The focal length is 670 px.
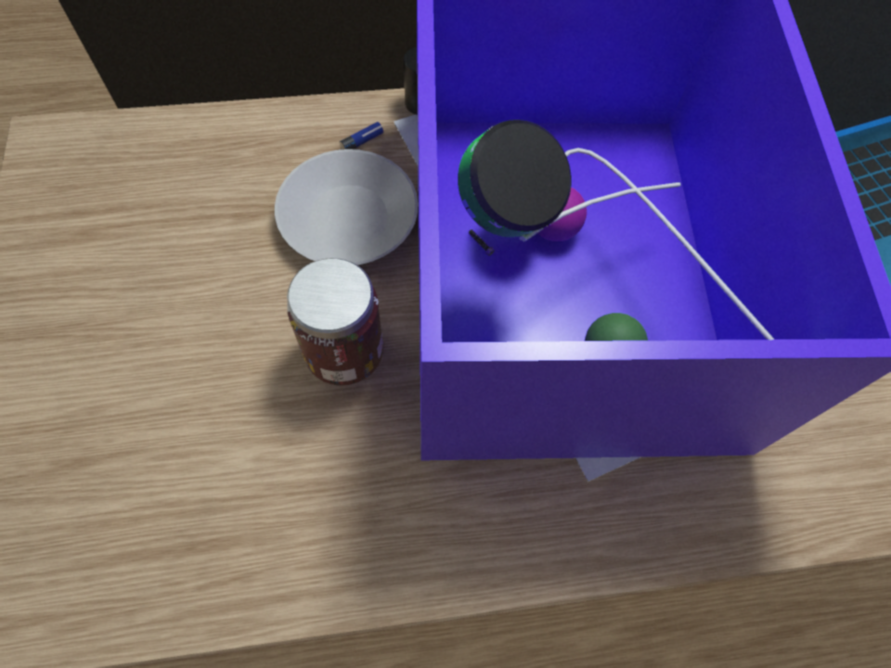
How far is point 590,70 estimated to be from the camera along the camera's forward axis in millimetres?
697

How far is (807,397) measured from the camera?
0.47 metres

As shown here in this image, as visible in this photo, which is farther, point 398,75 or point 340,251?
point 398,75

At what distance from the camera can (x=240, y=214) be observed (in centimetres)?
70.3

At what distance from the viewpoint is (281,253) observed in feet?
2.24

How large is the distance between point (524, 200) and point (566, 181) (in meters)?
0.04

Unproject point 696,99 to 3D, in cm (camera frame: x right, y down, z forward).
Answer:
(26.0, -24.2, 69.4)

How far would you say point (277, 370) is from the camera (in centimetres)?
62.8

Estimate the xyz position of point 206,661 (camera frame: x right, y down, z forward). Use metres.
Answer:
(-0.473, 0.649, 1.328)

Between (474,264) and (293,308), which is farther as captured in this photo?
(474,264)

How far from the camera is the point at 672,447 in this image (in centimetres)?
57.6

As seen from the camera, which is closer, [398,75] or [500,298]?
[500,298]

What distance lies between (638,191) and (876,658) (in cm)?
130.7

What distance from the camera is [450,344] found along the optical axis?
1.314ft

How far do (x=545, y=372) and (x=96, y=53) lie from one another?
94.9 centimetres

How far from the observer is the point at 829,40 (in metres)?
0.65

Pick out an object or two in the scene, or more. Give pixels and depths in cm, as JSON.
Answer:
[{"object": "battery", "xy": [362, 136], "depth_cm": 73.8}, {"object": "jar", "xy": [336, 320], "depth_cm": 52.7}]

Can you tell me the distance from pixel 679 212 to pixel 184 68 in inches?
31.39
